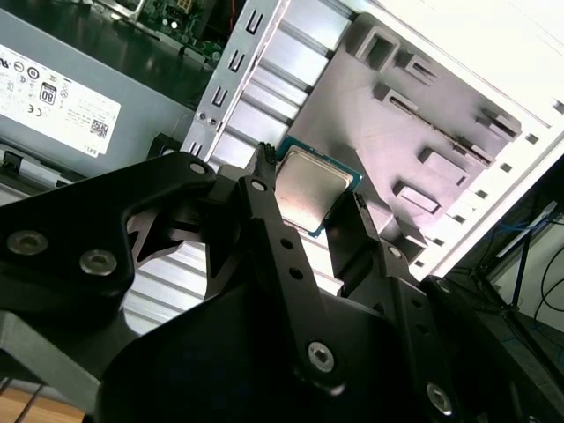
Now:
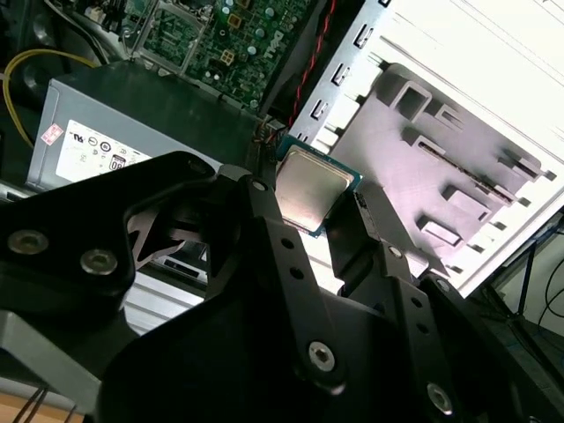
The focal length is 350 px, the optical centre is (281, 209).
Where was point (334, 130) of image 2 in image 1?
[304, 89]
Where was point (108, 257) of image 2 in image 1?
on the gripper
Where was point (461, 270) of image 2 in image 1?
[442, 243]
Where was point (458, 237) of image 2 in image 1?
[437, 204]
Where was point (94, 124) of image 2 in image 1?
[20, 47]
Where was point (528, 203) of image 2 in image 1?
[509, 168]
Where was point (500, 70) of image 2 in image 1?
[474, 20]
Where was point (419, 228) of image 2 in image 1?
[395, 194]
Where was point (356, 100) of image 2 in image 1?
[325, 55]
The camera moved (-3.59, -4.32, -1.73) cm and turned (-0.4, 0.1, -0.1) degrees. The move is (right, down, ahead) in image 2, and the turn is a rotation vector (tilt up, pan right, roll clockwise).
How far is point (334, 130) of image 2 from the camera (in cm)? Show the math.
Match in image 1: (304, 89)
Lens distortion: small
With the camera's turn undone = (304, 89) rotated by (0.4, -0.1, 0.1) degrees = (304, 86)
Disparity in y = 86 - 130 = -44 px
Pixels from centre = 86 - 209 = -123 px
Depth = (focal length · move down - pixels from centre · move ahead) / disparity = (350 · (-4.32) - (-123) · (-1.73)) / (-44) = (-1512 - 212.79) / (-44) = -1724.79 / (-44) = 39.2 cm
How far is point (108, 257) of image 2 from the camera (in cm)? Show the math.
Match in image 1: it moves with the camera, so can't triangulate
Depth by eye ≈ 6.8 cm
